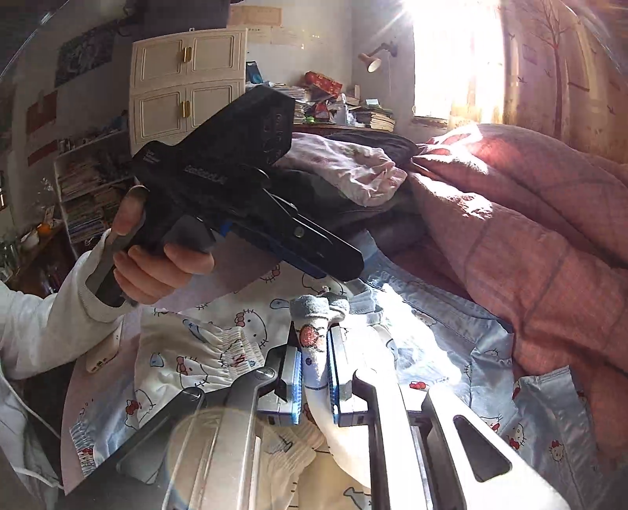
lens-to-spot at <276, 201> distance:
98 mm
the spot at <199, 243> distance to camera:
157 mm
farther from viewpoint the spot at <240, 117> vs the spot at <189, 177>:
the spot at <240, 117>
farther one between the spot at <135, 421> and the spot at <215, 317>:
the spot at <215, 317>
